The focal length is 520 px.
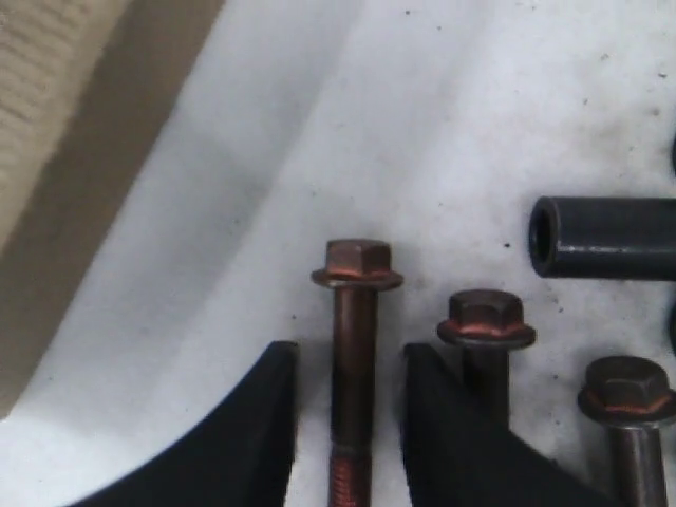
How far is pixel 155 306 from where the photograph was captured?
12.6 centimetres

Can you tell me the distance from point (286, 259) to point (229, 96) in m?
0.04

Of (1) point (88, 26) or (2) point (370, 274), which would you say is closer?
(1) point (88, 26)

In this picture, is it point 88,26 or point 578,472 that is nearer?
point 88,26

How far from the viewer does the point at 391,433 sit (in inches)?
4.89

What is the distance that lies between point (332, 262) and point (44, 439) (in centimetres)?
8.4

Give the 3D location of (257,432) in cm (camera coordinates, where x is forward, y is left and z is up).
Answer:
(7.8, 1.2, -3.0)

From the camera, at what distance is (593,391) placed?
0.11m

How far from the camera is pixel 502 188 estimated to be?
122 mm

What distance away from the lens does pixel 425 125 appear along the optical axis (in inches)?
4.84

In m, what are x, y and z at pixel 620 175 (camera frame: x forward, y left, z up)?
(0.121, -0.065, 0.013)

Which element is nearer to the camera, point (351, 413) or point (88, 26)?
point (88, 26)

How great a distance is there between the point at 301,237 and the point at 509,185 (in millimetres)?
50

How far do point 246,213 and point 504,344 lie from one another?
0.07m

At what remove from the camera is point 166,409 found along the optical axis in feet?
0.41

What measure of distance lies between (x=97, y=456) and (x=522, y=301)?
108 mm

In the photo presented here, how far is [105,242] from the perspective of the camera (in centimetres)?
12.5

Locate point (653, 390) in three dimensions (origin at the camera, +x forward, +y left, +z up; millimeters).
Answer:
(107, -64, -32)

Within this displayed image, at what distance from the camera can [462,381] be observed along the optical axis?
0.12m

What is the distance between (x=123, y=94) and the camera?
0.323 ft

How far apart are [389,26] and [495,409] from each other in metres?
0.09
